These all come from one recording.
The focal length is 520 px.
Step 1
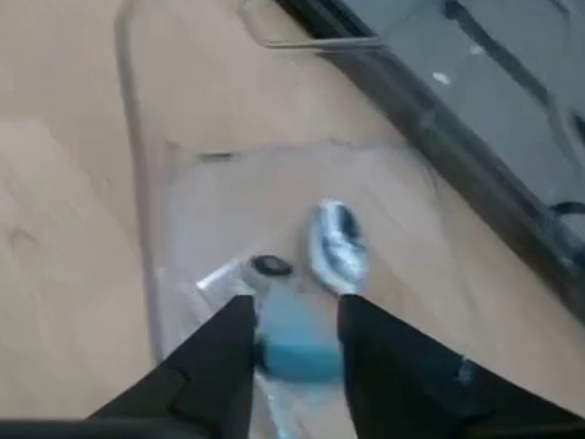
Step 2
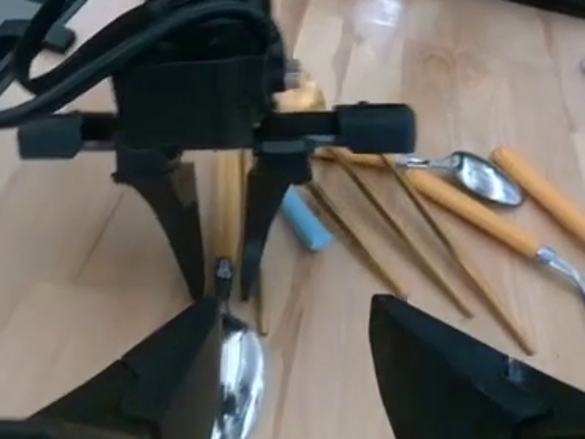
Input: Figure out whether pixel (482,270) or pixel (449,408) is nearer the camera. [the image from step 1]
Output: Pixel (449,408), I think.
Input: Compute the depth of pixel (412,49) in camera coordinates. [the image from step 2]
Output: Close to 47.2cm.
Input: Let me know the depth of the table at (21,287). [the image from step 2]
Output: 25.0cm.
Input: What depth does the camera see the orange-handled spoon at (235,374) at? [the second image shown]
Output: Maybe 24.0cm.
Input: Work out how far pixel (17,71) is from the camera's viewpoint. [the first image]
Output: Pixel (17,71) sits about 26.7cm away.
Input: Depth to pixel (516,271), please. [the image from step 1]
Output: It's about 27.3cm away.
